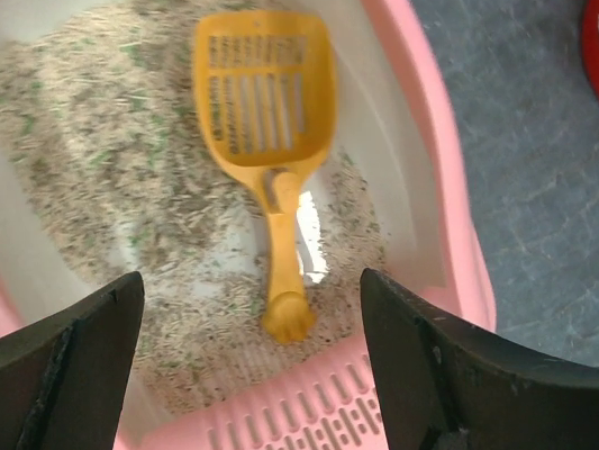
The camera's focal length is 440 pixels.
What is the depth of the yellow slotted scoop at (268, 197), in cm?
31.8
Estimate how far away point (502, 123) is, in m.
0.38
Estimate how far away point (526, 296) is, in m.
0.39
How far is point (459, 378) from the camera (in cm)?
7.8
